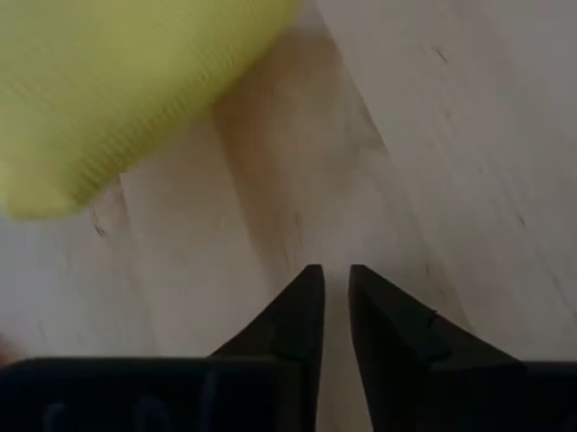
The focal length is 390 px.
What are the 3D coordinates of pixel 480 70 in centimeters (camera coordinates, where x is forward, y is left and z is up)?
(12.1, -6.1, 4.7)

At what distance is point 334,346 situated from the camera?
115 millimetres

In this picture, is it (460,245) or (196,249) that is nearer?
(460,245)

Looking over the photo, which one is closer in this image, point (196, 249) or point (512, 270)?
point (512, 270)

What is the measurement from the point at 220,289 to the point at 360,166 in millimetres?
61

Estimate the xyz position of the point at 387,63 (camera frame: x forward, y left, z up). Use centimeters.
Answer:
(13.1, -3.4, 5.2)

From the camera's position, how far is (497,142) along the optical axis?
115 mm

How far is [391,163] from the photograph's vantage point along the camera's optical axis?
0.122 metres

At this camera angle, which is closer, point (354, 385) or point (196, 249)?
point (354, 385)

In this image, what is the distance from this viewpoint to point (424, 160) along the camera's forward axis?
0.120 meters

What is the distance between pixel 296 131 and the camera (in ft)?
0.441

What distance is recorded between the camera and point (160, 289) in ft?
0.445

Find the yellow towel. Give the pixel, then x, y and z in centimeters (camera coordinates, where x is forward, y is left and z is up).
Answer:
(100, 83), at (8.5, 4.0, 2.8)

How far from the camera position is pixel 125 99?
8.6 centimetres

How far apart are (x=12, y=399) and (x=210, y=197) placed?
0.104 m

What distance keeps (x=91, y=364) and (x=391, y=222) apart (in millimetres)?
97

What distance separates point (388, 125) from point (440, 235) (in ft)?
0.130

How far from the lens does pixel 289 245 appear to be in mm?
126
